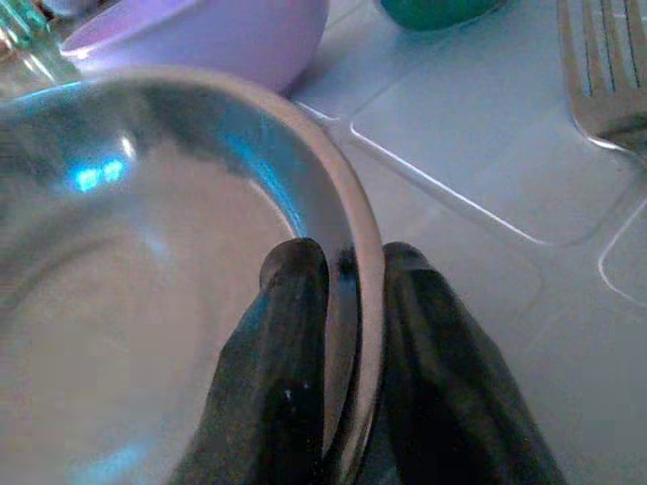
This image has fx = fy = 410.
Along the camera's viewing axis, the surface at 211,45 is 14 centimetres out.
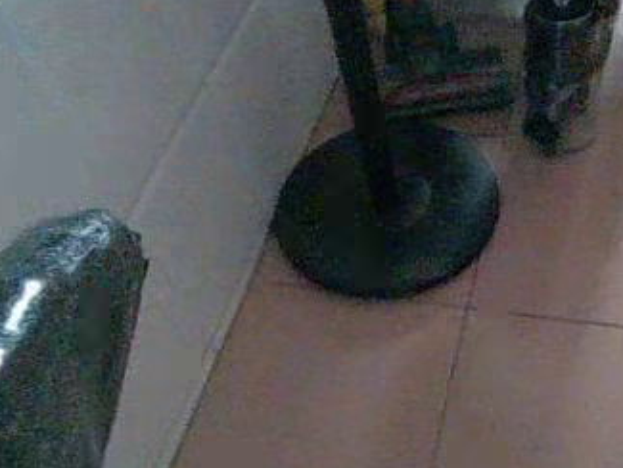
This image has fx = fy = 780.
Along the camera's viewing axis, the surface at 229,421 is 87 centimetres out.
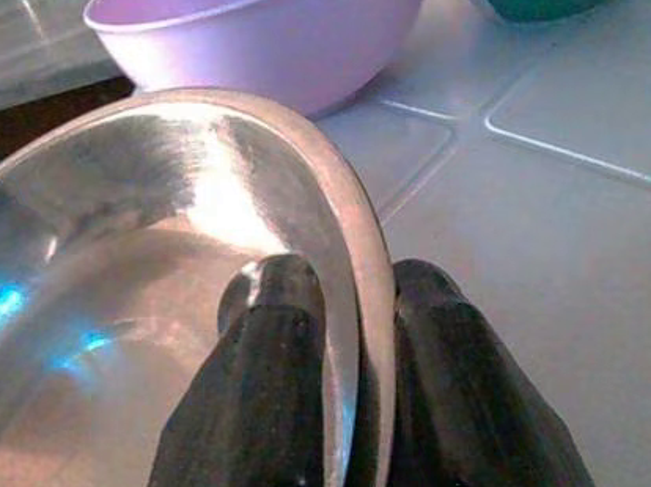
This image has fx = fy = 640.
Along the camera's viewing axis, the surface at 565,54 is 23 centimetres out.
